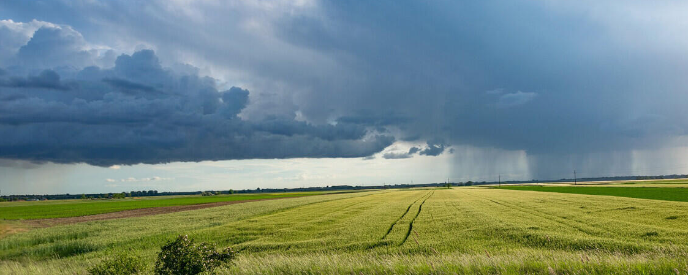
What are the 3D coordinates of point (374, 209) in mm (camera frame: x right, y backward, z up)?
(3871, -45885, -9276)

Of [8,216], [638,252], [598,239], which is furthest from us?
[8,216]

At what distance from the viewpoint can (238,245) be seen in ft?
72.2

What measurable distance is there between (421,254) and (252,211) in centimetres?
4017

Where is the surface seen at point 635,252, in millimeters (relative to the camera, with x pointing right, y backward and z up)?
(11580, -13904, -4572)

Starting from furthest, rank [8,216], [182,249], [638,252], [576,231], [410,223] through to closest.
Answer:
[8,216] → [410,223] → [576,231] → [638,252] → [182,249]

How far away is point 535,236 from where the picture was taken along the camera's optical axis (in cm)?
1892

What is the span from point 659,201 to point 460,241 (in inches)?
1405

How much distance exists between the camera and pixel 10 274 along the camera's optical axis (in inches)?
503

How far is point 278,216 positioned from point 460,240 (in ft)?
87.4

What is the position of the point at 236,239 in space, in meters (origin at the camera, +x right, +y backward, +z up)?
(-7.36, -25.12, -7.04)

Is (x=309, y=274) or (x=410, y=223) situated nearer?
(x=309, y=274)

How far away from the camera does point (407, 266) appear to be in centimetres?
1029

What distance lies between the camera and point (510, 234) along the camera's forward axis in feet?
65.9

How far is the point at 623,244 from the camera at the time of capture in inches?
602

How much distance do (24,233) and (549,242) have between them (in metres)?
49.8

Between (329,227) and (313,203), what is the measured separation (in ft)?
148

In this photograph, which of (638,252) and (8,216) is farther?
(8,216)

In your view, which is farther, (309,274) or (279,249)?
(279,249)

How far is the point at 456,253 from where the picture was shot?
1381cm

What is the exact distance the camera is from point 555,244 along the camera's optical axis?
54.7ft

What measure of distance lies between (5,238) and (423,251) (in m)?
40.7

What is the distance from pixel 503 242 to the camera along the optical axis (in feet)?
59.6
